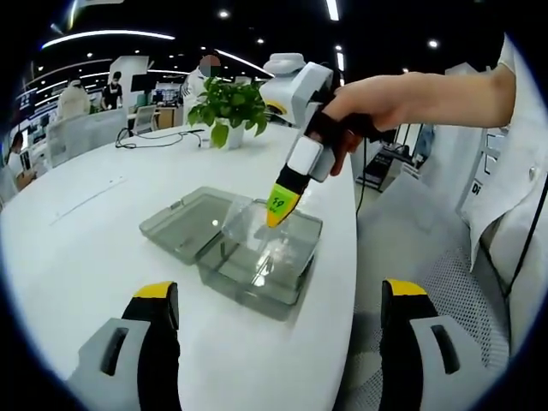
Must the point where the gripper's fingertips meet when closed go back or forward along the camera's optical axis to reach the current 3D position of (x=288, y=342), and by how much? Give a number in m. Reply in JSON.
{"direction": "forward", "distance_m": 0.032}

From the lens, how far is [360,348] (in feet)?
0.477

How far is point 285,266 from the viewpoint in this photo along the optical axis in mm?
241

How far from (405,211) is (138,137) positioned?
1.195 m

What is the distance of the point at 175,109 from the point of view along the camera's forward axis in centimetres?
354.8

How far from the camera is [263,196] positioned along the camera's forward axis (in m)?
0.404

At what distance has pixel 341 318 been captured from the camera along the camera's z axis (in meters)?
0.179

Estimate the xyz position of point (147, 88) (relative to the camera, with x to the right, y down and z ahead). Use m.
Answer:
(-2.464, -2.193, 2.204)

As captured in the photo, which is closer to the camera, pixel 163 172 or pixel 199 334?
pixel 199 334

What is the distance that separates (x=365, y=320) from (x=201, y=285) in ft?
0.703

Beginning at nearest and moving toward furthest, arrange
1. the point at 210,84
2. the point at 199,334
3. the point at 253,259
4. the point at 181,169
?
the point at 199,334, the point at 253,259, the point at 181,169, the point at 210,84

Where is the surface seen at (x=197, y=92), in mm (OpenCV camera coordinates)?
(-652, -910, 1150)

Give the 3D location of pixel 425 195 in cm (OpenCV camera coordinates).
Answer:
(25.8, -1.5, 23.6)

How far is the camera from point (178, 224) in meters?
0.237

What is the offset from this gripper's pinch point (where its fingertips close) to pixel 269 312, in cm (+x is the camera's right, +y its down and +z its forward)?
(-1.3, 6.3, 6.2)

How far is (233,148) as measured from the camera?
2.270 ft

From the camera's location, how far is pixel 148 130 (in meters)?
2.079

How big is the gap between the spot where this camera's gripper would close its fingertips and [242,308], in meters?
0.094

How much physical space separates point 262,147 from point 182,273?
0.690 meters

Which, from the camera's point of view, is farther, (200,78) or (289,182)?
(200,78)

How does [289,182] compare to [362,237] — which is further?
[362,237]

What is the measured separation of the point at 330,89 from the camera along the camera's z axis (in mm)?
158

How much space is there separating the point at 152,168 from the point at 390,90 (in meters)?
0.570

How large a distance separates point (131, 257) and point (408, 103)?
0.391m

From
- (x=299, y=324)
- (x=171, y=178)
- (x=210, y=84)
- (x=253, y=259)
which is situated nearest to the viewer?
(x=299, y=324)

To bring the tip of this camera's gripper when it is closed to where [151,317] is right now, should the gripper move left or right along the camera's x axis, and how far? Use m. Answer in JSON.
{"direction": "left", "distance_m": 0.057}

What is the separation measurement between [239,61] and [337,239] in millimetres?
5615
